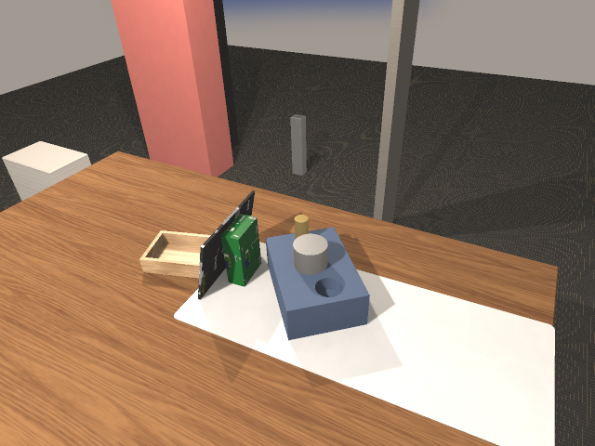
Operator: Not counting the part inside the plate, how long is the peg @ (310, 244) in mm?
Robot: 39
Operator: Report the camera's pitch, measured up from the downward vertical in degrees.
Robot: 55
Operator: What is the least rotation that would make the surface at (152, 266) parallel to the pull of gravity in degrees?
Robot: 0
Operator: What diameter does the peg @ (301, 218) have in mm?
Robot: 23
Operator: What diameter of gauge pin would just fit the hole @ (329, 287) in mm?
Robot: 42
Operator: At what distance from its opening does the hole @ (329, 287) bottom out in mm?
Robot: 24
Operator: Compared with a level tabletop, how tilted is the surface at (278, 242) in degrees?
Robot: 0
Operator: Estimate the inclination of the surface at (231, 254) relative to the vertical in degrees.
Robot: 0
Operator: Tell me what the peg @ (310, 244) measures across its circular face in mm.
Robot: 53
